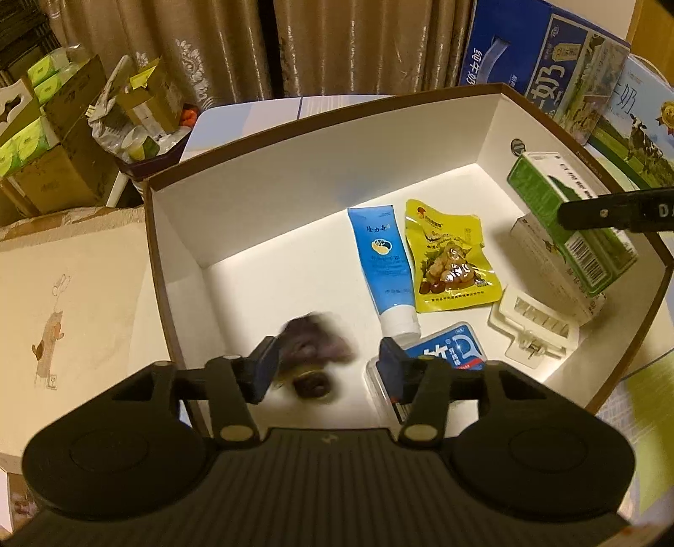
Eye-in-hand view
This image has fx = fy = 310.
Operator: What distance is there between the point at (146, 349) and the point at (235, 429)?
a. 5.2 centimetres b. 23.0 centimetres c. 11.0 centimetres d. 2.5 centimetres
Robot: b
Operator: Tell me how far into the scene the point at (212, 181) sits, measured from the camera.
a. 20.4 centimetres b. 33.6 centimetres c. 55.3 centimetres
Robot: a
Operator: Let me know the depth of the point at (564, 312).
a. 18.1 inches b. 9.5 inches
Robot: b
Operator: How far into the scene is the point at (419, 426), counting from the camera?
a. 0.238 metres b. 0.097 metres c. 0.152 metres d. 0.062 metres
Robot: d
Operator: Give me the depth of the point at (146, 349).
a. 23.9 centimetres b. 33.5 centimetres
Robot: a
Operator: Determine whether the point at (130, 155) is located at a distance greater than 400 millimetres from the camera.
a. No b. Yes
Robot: b
